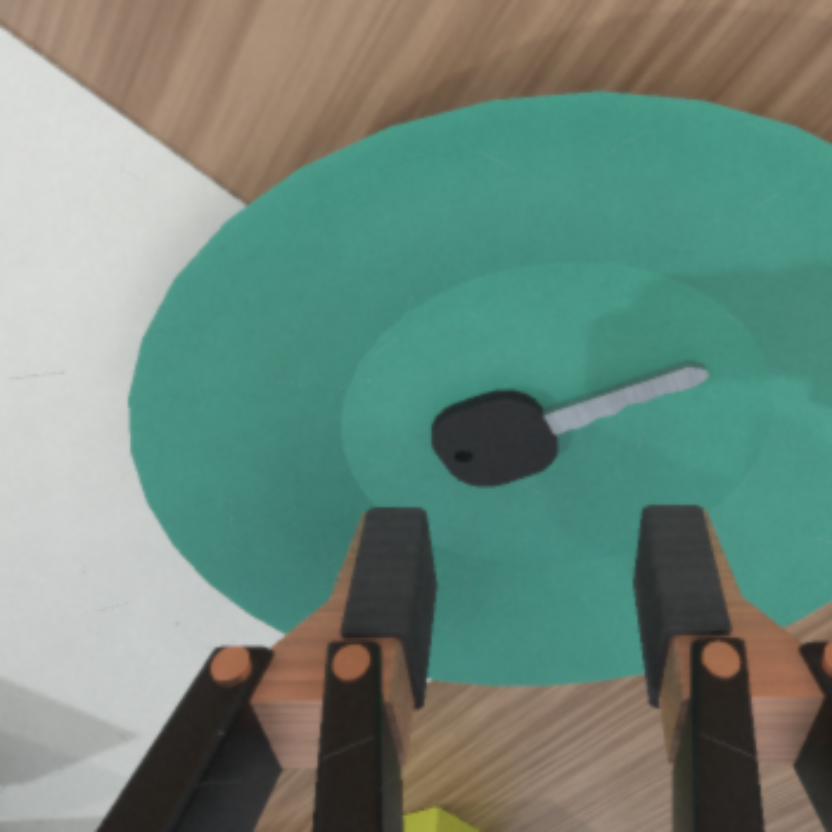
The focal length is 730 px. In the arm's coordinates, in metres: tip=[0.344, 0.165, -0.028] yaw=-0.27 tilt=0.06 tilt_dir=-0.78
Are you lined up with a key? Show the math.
Key: pixel (529, 430)
Spot straight below the gripper: (522, 391)
Gap right in the picture: about 0.001 m
Gap up in the picture: about -0.008 m
Picture right, in the arm's axes = (cos(yaw), sin(yaw)) = (cos(-0.27), sin(-0.27)) = (0.964, -0.267)
Picture up, in the arm's axes = (-sin(yaw), cos(yaw)) = (0.267, 0.964)
Move = gap right * picture right + gap up * picture up = 0.001 * (0.964, -0.267) + (-0.008) * (0.267, 0.964) = (-0.001, -0.008) m
Target = tip + move = (0.344, 0.165) + (-0.001, -0.008) = (0.343, 0.157) m
Length of the move = sqrt((-0.001)^2 + (-0.008)^2) = 0.008 m
Lined up (within 0.02 m)? 0.008 < 0.02, so yes
